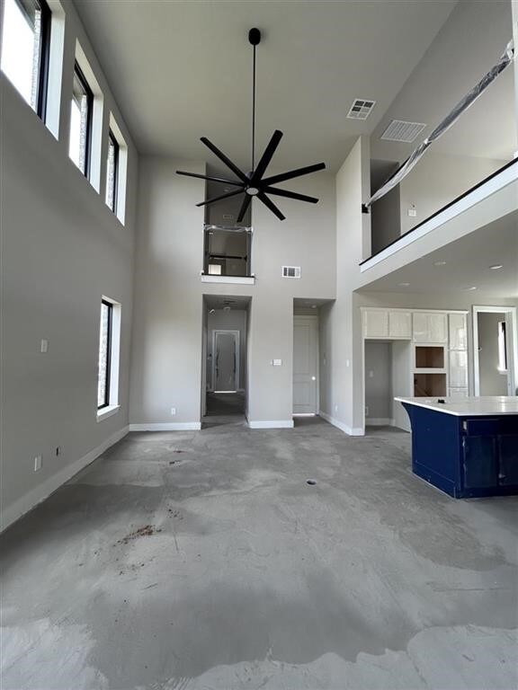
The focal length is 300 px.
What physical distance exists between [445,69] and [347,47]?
62.9 inches

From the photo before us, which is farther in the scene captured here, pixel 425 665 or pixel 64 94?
pixel 64 94

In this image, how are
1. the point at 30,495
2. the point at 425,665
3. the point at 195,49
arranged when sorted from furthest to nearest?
the point at 195,49
the point at 30,495
the point at 425,665

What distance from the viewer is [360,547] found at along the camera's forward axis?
2.16 meters

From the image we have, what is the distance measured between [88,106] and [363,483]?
19.4 feet

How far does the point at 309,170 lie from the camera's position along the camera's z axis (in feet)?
10.8

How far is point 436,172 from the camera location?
599cm

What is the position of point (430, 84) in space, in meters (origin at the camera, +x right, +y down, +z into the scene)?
(2.53, -3.86, 4.45)

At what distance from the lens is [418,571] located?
6.31 ft

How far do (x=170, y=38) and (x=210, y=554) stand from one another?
5.46 meters

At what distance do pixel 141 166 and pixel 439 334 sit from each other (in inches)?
258

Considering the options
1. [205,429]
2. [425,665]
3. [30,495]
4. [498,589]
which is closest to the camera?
[425,665]

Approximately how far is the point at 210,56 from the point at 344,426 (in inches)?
234

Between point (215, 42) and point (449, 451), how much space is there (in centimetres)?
541

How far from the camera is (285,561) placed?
6.55 ft

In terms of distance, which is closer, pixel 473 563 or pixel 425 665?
pixel 425 665

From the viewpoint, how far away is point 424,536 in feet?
7.57

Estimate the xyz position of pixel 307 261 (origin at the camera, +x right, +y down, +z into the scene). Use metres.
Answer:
(0.99, -1.72, 6.21)

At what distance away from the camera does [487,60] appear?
13.4ft

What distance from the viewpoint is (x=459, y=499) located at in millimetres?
2947

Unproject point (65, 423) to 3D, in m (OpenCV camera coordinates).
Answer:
(-2.07, 0.84, 3.21)

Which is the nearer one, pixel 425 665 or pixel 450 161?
pixel 425 665

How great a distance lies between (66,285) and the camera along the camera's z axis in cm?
320
